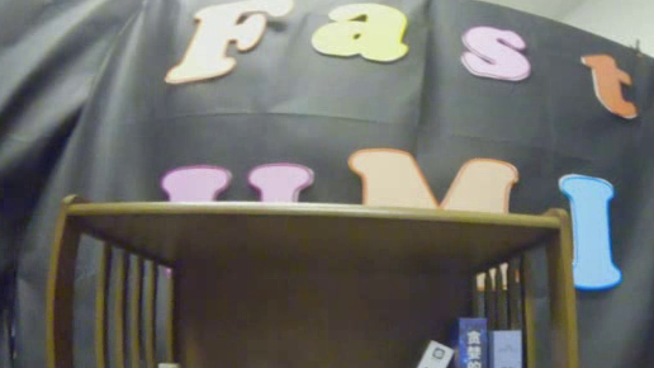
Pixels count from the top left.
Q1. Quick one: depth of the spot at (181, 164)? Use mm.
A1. 973 mm

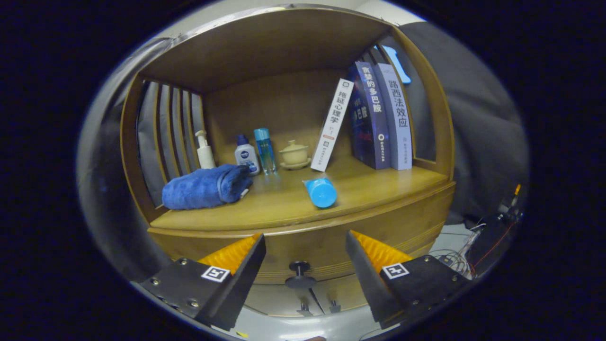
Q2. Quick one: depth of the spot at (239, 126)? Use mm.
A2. 510 mm

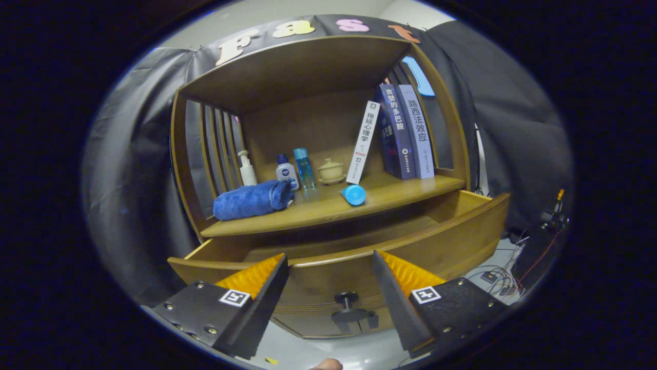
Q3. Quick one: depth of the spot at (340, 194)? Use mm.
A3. 350 mm

